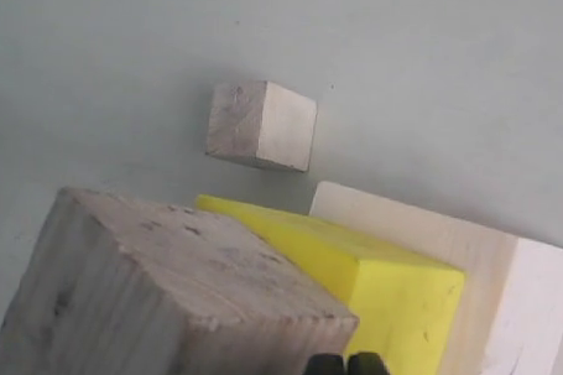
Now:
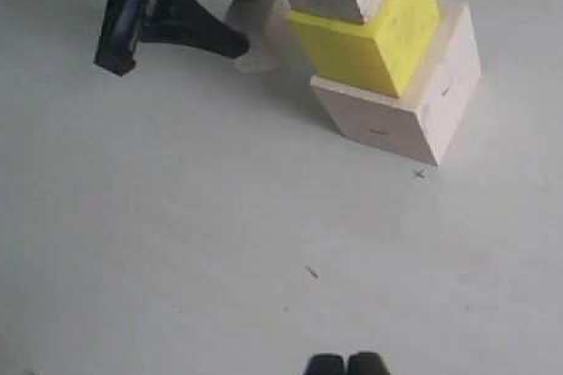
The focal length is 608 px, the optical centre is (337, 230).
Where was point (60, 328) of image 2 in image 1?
out of view
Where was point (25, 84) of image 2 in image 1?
[6, 244]
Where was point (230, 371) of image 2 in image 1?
out of view
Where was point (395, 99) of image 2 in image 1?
out of view
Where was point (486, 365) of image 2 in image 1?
out of view
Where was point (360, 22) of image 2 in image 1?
out of view
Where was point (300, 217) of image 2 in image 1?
out of view
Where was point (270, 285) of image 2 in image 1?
out of view
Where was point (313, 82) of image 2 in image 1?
out of view
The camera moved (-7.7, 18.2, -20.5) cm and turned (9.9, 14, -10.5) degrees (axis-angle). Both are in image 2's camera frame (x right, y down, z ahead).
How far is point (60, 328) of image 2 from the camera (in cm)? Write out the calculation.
Match in image 1: out of view, so can't triangulate
Estimated depth ≈ 51.6 cm
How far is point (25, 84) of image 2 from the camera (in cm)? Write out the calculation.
Match in image 1: (6, 244)
Lens distortion: small
Corrected for the turn = (6, 244) rotated by (-9.9, -14, 10.5) degrees = (-233, 274)
Disparity in x = -233 − 25 = -258 px
Pixels from centre = -233 − 337 = -570 px
Depth = (focal length × move right − pixels from centre × move ahead) / disparity = (608 × (-7.7) − (-570) × (-20.5)) / (-258) = (-4681.6 − 11685) / (-258) = -16366.6 / (-258) = 63.4 cm
